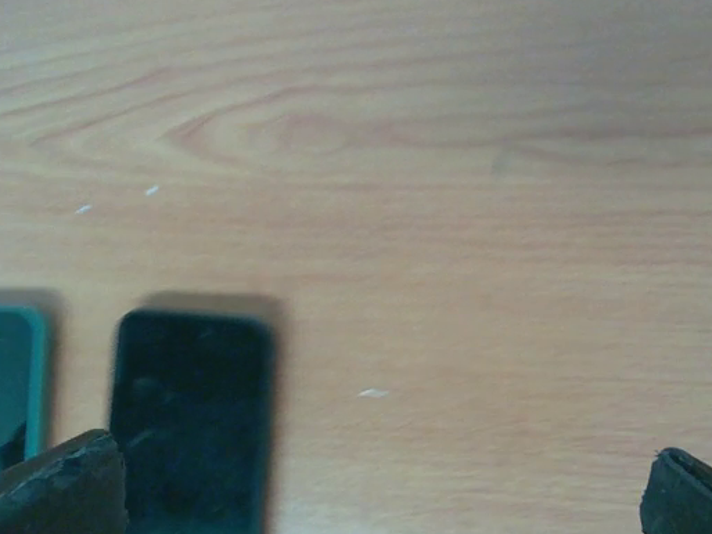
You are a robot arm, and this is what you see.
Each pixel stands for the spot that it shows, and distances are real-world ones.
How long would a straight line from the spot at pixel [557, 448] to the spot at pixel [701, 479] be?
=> about 127 millimeters
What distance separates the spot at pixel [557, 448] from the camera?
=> about 192 millimeters
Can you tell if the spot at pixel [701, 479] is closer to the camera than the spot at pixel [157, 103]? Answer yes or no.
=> yes
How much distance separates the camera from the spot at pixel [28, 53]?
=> about 269 millimeters
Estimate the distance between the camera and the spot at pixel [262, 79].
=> about 238 millimeters
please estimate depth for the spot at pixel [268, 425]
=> about 214 millimeters
